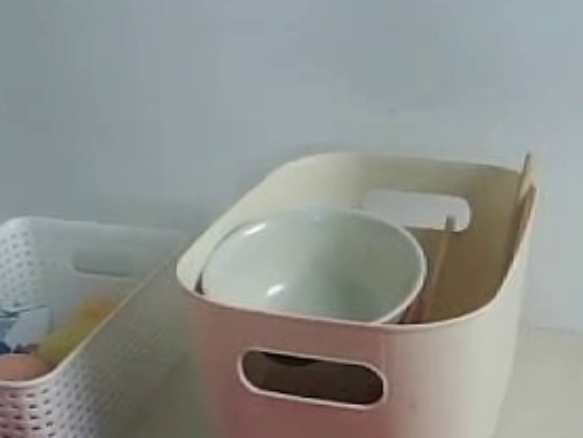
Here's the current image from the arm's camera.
[request] How far into the scene is pixel (x=270, y=68), counting from the camera?
A) 115 cm
B) 53 cm
C) 78 cm
[reply] C) 78 cm
[request] Does pixel (x=398, y=36) fall at a range of less than 100 cm from the camera?
A) Yes
B) No
[reply] A) Yes
[request] Q: distance between pixel (x=114, y=118) and pixel (x=398, y=36)?
A) 25 cm
B) 49 cm
[reply] A) 25 cm
